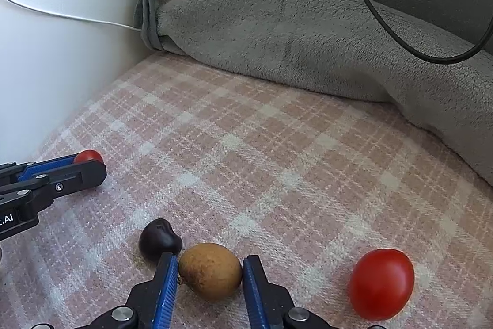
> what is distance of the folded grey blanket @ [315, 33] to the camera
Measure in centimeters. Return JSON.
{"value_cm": 16.1}
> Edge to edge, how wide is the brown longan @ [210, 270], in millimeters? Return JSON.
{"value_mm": 31}
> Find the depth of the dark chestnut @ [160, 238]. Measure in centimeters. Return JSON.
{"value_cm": 14.1}
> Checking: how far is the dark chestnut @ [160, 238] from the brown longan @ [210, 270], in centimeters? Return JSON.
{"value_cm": 3.7}
